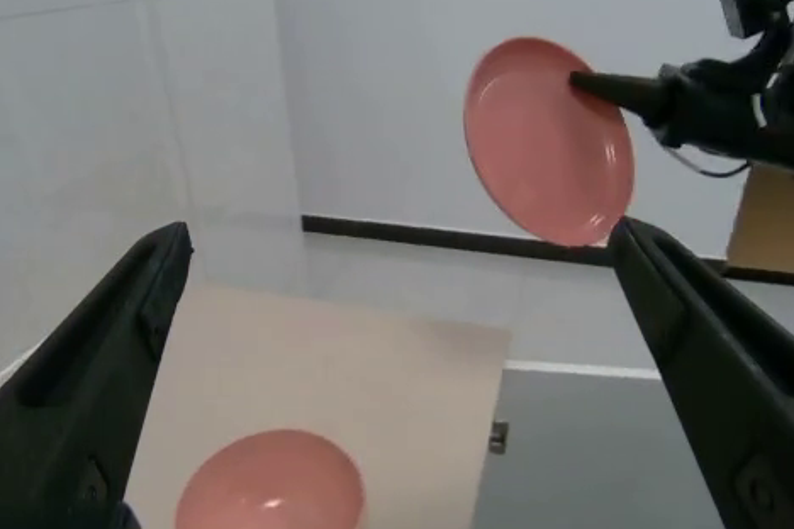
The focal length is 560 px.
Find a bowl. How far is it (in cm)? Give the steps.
Location: (268, 490)
Edge pixels: (184, 489), (361, 486)
Apparent size = sqrt((361 - 184)^2 + (489 - 486)^2) = 177 px
True size ≈ 14.2 cm
Distance = focal length * true size / apparent size = 560 * 14.2 / 177 = 44.9 cm
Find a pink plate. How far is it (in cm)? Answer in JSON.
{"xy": [543, 139], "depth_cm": 48.3}
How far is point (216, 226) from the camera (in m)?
1.064
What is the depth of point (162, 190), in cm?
89.1
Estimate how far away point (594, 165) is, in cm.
48.5
